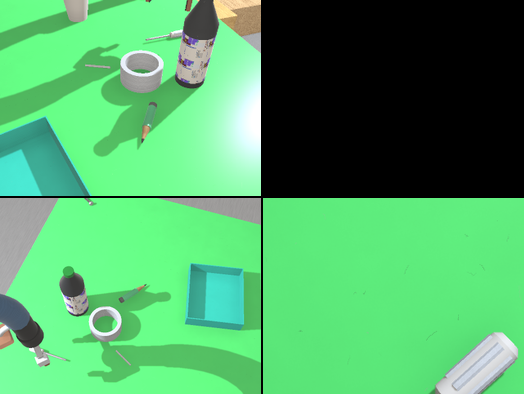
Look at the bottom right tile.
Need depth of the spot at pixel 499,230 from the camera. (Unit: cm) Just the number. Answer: 22.1
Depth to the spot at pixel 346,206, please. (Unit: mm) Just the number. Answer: 224
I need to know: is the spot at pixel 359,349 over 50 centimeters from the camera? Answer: no
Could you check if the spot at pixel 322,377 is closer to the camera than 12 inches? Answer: yes
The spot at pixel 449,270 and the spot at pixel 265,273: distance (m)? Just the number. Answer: 0.092
